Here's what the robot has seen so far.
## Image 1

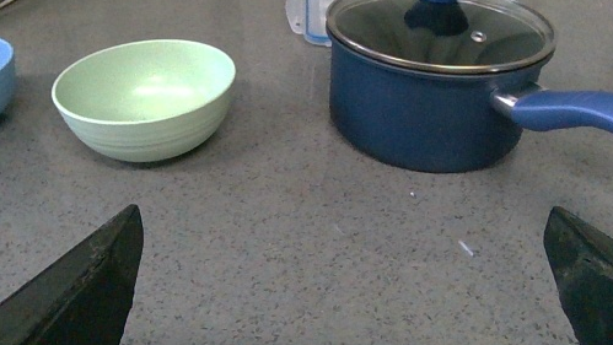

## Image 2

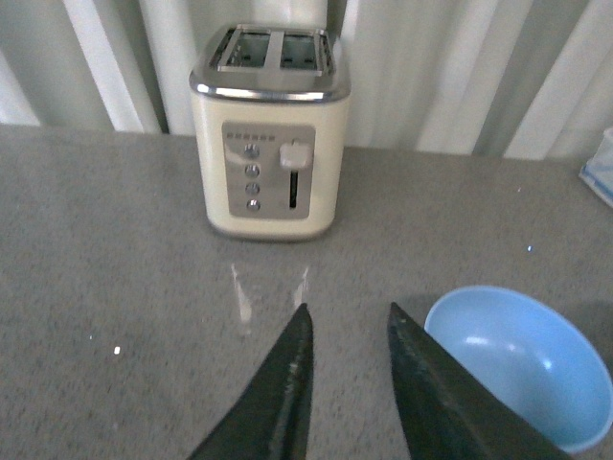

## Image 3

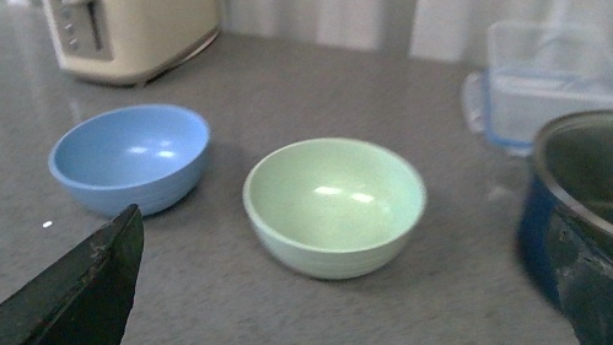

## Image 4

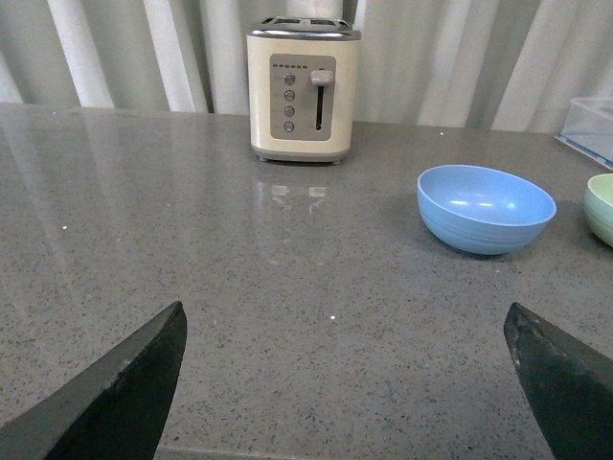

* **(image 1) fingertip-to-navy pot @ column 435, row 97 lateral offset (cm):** 8 right
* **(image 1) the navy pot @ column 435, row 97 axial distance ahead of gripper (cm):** 20
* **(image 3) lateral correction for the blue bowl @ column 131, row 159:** left
